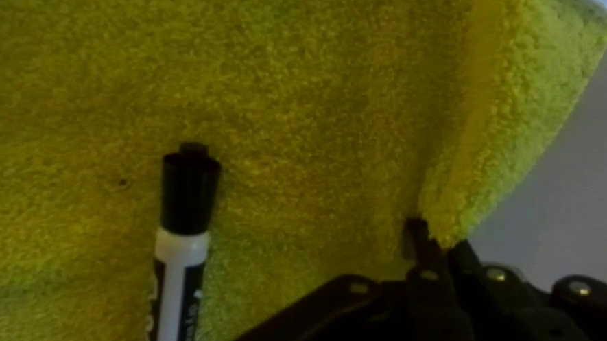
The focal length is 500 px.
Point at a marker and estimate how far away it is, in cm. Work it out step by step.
Location: (192, 171)
Edge pixels: (153, 278), (202, 284)
Apparent size = √((202 - 153)² + (284 - 278)²) = 49 px
Real size ≈ 1.6 cm
Distance from the camera = focal length × real size / apparent size = 500 × 1.6 / 49 = 16.3 cm
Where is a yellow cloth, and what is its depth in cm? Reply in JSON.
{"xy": [372, 61], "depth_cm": 15.6}
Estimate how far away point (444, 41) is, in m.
0.150
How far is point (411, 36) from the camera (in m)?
0.153
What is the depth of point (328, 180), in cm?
16.9
